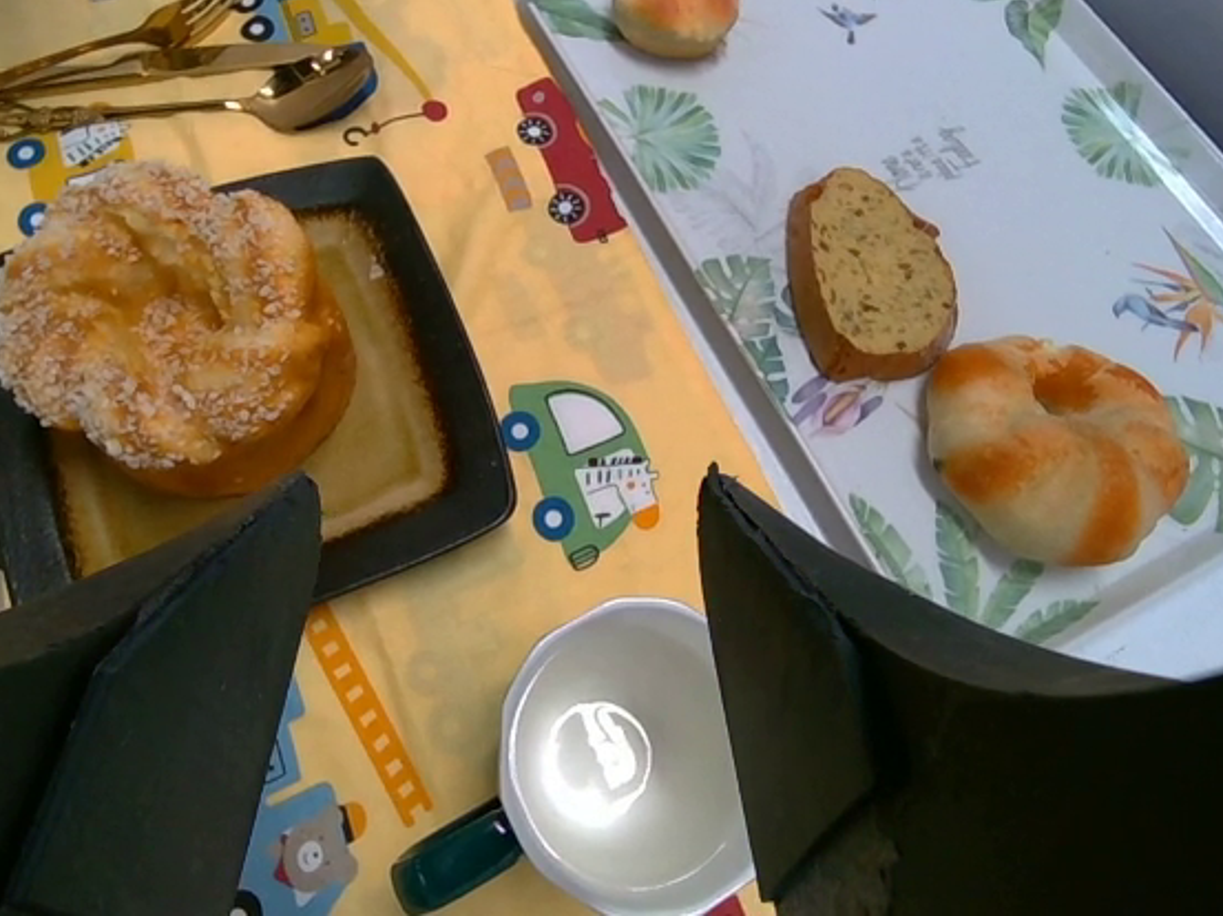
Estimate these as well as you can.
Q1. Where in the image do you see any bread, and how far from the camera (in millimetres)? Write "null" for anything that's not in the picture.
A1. 169,319, 322 mm

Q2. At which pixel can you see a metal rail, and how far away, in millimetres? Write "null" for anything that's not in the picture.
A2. null

